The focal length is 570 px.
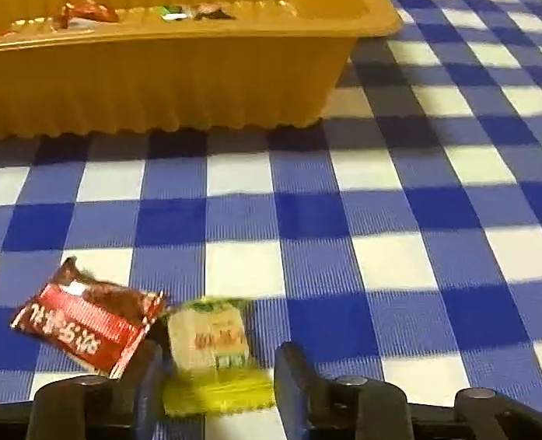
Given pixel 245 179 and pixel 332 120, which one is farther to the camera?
pixel 332 120

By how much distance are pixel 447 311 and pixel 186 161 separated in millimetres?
131

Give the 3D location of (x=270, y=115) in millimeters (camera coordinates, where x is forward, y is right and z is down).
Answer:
(269, 0, -49)

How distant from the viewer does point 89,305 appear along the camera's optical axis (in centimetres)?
18.0

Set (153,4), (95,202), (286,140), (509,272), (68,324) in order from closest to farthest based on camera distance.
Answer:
1. (68,324)
2. (509,272)
3. (95,202)
4. (286,140)
5. (153,4)

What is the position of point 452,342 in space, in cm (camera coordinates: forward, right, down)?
(18.6, 6.1, 4.1)

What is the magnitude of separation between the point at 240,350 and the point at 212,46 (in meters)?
0.126

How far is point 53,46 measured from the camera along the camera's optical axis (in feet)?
0.697

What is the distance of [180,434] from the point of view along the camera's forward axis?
160 mm

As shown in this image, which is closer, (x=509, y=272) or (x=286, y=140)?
(x=509, y=272)

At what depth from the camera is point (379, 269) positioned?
21.1cm

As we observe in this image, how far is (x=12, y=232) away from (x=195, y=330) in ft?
0.340

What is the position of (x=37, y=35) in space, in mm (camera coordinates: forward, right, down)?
(215, -94, -76)

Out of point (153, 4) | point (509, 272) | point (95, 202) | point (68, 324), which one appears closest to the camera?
point (68, 324)

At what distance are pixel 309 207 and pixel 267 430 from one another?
100 mm

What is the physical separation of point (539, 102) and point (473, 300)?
0.532 ft

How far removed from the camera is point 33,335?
0.604 ft

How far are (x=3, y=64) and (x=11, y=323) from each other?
0.374 feet

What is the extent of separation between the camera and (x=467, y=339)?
0.613 feet

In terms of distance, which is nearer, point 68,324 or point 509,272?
point 68,324

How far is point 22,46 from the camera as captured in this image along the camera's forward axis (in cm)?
21.1

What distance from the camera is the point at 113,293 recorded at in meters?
0.185

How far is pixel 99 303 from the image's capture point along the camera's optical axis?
181mm
